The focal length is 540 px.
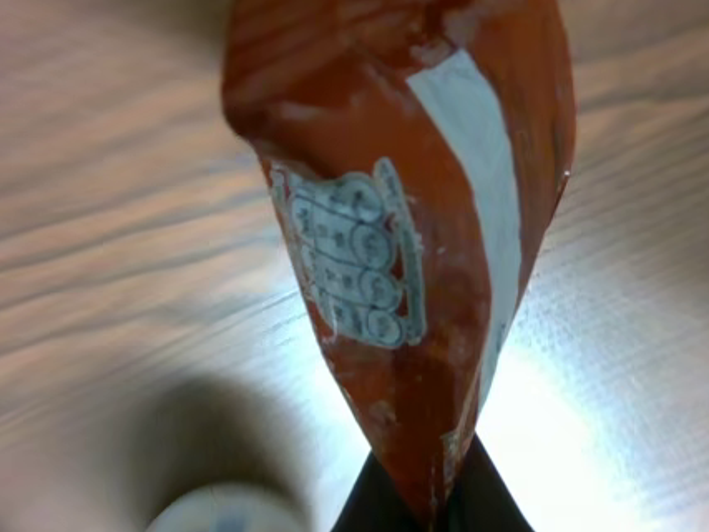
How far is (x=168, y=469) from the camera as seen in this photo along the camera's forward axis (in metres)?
0.21

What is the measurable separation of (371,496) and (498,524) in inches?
0.66

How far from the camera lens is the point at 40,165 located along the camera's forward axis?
0.18 meters

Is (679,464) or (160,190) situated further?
(679,464)

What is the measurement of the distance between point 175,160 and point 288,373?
3.26 inches

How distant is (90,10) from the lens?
0.533 ft

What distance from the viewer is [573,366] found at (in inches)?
7.90

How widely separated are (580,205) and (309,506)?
15.9 cm

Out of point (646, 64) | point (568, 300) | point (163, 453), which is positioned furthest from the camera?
point (163, 453)

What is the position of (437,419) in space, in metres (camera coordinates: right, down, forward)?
(0.011, 0.020, 0.068)

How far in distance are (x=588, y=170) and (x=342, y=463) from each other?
14.4cm

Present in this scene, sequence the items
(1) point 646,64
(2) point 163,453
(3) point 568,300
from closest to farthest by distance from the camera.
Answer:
1. (1) point 646,64
2. (3) point 568,300
3. (2) point 163,453

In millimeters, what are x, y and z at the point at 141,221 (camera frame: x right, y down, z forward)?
(-68, -14, 183)

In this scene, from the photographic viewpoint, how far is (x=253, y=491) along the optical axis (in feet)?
0.69

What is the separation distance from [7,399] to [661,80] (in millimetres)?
250

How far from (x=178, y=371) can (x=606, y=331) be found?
0.16m

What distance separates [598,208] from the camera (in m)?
0.18

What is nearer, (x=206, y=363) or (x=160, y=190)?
(x=160, y=190)

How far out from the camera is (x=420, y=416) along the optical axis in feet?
0.22

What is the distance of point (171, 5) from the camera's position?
0.16 meters

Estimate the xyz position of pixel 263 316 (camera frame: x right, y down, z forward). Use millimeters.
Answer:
(-31, 18, 194)

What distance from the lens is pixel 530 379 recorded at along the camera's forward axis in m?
0.20

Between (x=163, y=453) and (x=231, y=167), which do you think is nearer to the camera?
(x=231, y=167)
